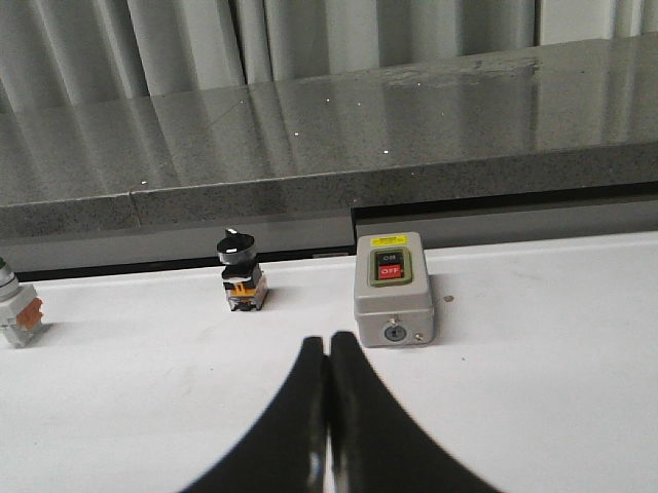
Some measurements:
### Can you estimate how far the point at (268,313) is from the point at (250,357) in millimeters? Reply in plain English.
distance from the point at (250,357) to the point at (268,313) is roughly 59 millimeters

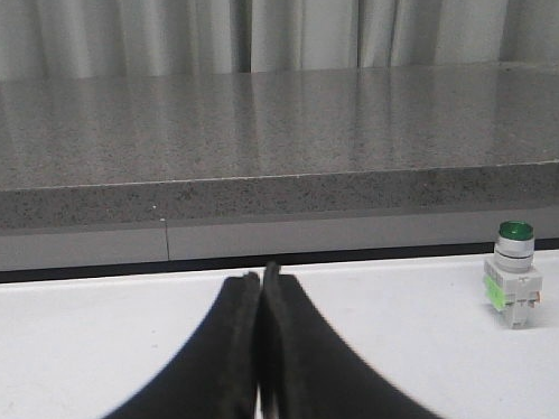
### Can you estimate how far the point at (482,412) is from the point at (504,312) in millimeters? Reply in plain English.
distance from the point at (504,312) to the point at (482,412) is roughly 104 millimeters

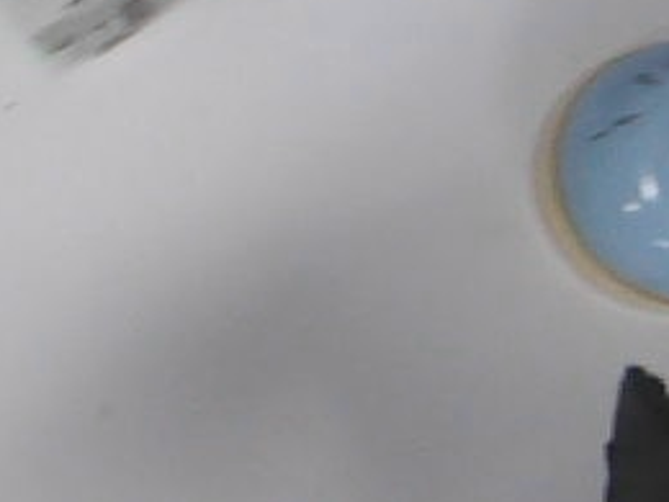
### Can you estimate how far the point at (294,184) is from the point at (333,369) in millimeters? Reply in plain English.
distance from the point at (333,369) to the point at (294,184) is roughly 45 millimeters

